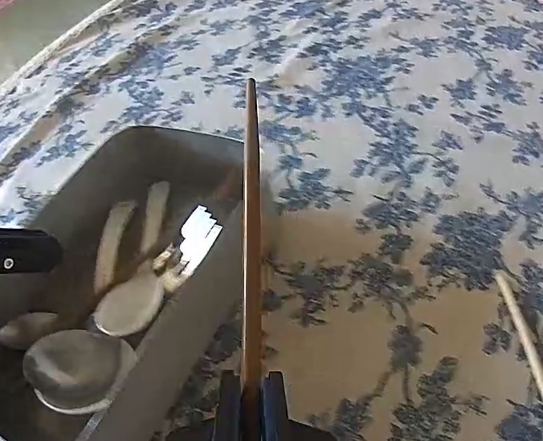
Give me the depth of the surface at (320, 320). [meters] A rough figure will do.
0.27 meters
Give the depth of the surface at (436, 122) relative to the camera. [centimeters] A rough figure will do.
37 centimeters
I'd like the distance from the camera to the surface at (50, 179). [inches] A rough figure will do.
16 inches
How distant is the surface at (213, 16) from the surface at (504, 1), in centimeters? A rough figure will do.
37 centimeters
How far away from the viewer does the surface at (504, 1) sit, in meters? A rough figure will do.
0.53 meters
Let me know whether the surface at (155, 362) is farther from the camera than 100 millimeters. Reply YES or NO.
YES
